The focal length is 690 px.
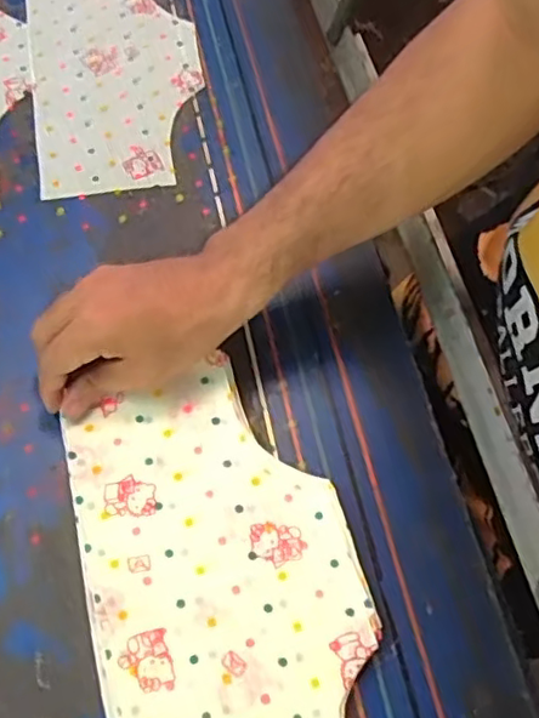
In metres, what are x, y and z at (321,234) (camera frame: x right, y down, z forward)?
(0.030, -0.075, 0.413)

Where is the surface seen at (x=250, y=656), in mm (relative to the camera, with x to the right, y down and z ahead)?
(-12, 169, 407)

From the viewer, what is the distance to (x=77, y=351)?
408 millimetres

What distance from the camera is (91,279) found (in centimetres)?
42.6

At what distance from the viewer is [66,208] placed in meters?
0.535

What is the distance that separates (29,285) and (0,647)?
0.247 meters

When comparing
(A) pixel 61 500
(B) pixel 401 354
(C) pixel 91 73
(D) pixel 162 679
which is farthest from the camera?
(C) pixel 91 73

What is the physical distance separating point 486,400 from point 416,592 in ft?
0.457

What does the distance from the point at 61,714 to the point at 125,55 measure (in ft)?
1.730

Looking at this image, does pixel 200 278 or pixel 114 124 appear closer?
pixel 200 278

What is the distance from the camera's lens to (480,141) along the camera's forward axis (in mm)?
398

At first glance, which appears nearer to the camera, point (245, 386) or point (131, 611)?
point (131, 611)

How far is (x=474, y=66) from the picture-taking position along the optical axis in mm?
375

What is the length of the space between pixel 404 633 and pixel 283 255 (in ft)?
0.794

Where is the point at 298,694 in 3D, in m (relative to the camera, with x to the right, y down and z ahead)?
(0.014, 0.186, 0.402)

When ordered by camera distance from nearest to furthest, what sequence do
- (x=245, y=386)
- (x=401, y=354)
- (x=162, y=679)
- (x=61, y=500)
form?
1. (x=162, y=679)
2. (x=61, y=500)
3. (x=245, y=386)
4. (x=401, y=354)

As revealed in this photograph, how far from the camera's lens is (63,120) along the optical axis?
0.574 metres

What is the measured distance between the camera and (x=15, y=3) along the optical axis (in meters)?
0.635

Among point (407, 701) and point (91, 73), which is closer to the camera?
point (407, 701)

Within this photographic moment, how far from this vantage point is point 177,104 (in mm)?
598

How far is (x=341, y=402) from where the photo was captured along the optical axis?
1.664ft

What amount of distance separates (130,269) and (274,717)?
27.3 centimetres

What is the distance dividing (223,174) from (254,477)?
26.0cm
